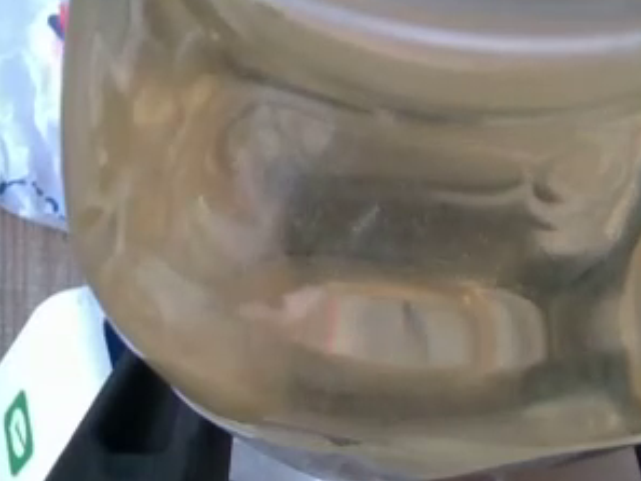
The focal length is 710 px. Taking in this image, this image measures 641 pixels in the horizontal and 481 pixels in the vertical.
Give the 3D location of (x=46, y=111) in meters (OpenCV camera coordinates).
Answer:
(-0.086, -0.040, 0.227)

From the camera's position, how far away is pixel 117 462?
7.5 cm

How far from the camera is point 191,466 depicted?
0.077 meters

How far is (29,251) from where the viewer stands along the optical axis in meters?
0.235

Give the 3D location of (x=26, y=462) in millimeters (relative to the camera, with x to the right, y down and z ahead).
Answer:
(-69, 52, 166)

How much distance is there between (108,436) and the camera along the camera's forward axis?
0.259 feet

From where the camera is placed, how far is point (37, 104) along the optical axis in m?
0.229

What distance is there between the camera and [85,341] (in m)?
0.163

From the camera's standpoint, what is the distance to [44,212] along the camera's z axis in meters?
0.237

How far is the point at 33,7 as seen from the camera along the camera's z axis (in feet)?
0.762

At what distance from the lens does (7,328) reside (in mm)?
214
